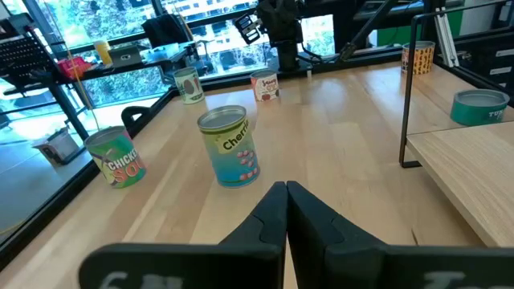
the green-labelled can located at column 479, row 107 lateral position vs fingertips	right by 304 millimeters
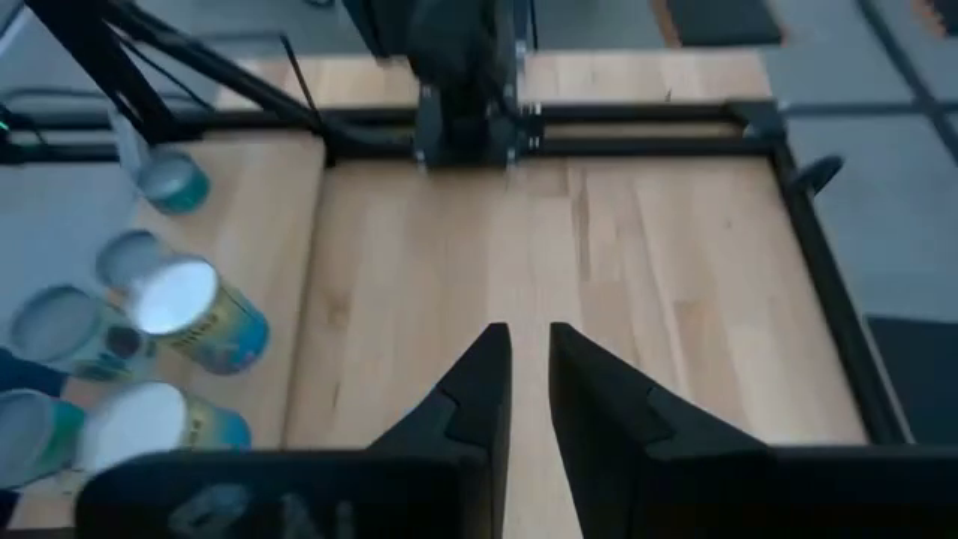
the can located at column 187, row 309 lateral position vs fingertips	left by 226 millimeters
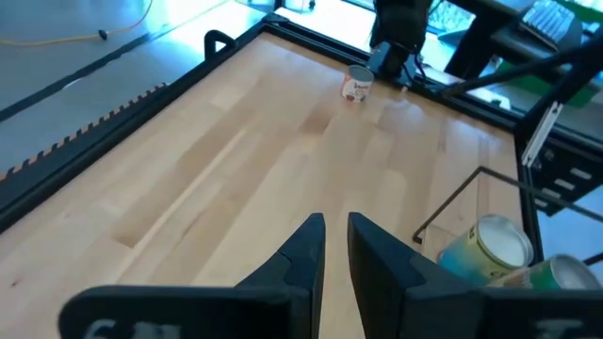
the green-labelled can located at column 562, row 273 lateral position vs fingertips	right by 301 millimeters
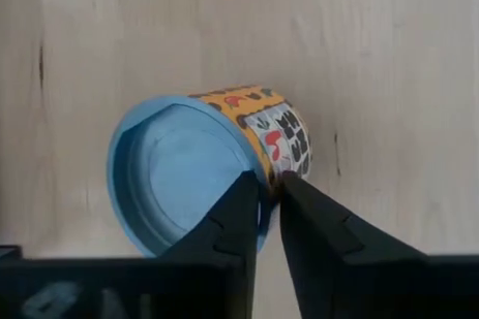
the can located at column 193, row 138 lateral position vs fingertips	left by 27 millimeters
